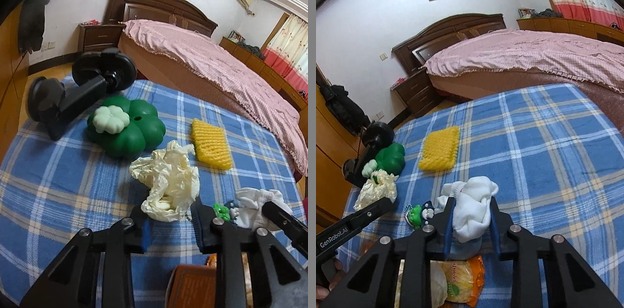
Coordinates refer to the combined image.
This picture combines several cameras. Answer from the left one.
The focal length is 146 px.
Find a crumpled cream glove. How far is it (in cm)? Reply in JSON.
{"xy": [169, 182], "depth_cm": 9.5}
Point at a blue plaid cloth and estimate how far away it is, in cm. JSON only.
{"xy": [58, 171], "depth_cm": 11.6}
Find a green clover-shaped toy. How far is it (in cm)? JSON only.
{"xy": [127, 128], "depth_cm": 14.4}
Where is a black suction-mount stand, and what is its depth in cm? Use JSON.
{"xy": [82, 90], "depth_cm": 13.2}
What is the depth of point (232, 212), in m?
0.148
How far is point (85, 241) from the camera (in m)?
0.056
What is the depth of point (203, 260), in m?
0.120
